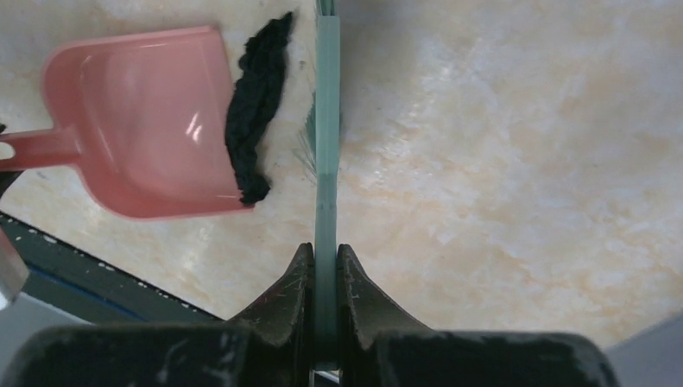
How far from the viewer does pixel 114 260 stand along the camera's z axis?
0.396 m

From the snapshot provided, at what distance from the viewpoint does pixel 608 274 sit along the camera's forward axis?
0.309 meters

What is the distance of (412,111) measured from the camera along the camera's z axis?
0.261 metres

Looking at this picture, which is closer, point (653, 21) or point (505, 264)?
point (653, 21)

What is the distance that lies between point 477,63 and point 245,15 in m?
0.152

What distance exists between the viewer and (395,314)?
0.083 meters

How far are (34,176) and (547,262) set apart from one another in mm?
471

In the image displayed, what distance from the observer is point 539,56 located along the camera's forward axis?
9.04 inches

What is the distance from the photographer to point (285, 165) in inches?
11.79

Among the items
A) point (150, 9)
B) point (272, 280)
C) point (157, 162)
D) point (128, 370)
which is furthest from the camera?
point (272, 280)

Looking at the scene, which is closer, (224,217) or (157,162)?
(157,162)

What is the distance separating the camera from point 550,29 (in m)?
0.221

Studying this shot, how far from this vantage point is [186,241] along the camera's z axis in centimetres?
36.4

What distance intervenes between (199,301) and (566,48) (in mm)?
405

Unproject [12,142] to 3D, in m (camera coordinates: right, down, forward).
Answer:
(-0.238, -0.037, 0.267)

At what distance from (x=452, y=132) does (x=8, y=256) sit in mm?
263

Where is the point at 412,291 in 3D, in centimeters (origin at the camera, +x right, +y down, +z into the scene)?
(6.7, 9.3, 35.3)

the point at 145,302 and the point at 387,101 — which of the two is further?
the point at 145,302

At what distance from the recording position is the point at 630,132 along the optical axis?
24.5 cm

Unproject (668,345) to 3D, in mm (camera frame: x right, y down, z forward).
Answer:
(304, 141, 342)

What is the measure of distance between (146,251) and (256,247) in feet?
0.406

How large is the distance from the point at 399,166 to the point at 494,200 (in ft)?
0.258

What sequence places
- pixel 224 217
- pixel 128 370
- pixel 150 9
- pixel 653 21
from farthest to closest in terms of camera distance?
pixel 224 217, pixel 150 9, pixel 653 21, pixel 128 370
